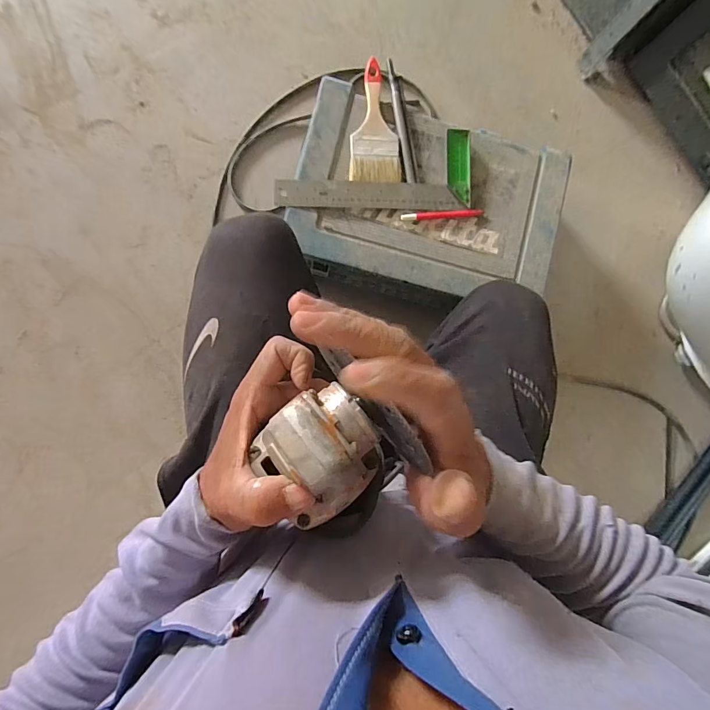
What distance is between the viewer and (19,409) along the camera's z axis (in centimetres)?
65.3

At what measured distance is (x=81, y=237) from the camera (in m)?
0.686

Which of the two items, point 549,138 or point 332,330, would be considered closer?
point 332,330

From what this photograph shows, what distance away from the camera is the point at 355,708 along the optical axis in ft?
0.526

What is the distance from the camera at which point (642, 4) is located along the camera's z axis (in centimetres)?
67.2

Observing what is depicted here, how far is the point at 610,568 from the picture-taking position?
11.51 inches

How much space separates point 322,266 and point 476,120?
45.2 cm

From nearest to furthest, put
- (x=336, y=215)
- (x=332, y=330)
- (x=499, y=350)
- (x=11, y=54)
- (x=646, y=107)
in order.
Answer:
(x=332, y=330) → (x=499, y=350) → (x=336, y=215) → (x=11, y=54) → (x=646, y=107)

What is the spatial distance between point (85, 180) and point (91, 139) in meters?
0.072

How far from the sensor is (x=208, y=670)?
0.603ft

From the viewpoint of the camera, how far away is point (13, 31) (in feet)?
2.306

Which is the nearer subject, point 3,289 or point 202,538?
point 202,538

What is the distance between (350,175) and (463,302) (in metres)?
0.261

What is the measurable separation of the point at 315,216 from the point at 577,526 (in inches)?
20.42

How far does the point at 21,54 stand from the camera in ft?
2.301

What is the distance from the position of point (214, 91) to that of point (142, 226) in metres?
0.281

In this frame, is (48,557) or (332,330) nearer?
(332,330)

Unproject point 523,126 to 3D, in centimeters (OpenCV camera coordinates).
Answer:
(32.6, -44.2, 78.8)

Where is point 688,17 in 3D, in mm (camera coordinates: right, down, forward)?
(559, -567, 683)

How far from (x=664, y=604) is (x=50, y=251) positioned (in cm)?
89.3

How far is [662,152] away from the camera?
0.786m

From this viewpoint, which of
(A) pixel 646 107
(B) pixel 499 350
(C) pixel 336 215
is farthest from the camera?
(A) pixel 646 107

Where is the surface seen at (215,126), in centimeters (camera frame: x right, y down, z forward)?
(-25.1, -40.9, 72.9)
